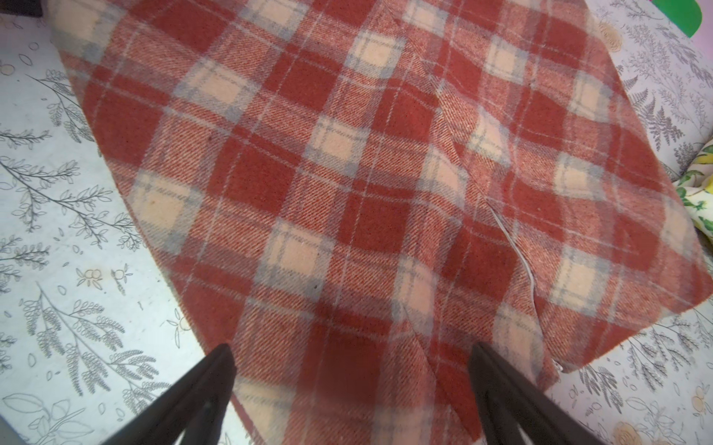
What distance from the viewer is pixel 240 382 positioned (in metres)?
0.147

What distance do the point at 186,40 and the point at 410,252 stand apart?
21.7cm

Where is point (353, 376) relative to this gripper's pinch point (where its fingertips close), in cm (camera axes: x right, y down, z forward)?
(0.2, 4.1, 5.9)

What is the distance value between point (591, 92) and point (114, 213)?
429mm

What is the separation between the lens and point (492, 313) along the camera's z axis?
0.181 m

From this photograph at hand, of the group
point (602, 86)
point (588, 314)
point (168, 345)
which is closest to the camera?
point (168, 345)

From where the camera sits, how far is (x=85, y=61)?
16.3cm

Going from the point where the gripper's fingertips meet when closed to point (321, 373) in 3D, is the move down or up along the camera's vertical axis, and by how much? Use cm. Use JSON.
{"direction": "down", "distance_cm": 3.9}

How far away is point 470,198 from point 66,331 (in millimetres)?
279

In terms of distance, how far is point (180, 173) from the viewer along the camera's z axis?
0.163 metres

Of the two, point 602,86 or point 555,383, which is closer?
point 555,383

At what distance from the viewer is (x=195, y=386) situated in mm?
73

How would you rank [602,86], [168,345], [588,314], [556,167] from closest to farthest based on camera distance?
[168,345], [588,314], [556,167], [602,86]

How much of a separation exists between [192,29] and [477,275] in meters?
0.271

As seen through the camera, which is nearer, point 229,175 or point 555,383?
point 229,175

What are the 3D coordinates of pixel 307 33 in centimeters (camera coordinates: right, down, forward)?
(-3.8, -14.7, 21.3)

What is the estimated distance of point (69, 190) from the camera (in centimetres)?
16.5

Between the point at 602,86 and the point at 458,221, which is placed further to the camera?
the point at 602,86

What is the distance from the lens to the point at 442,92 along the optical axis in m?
0.212

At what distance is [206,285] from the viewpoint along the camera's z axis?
6.04 inches

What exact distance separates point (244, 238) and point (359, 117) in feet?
0.400

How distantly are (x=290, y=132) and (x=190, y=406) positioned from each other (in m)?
0.160

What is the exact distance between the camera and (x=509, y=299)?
0.185 meters

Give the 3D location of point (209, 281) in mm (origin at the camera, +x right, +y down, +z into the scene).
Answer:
(-88, 37, 154)

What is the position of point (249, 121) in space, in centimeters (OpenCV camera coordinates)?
(-7.5, -6.5, 18.1)

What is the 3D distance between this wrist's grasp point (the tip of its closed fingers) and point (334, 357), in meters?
0.070

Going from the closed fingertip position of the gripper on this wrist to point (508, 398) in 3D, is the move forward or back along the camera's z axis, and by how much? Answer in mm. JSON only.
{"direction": "back", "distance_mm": 22}
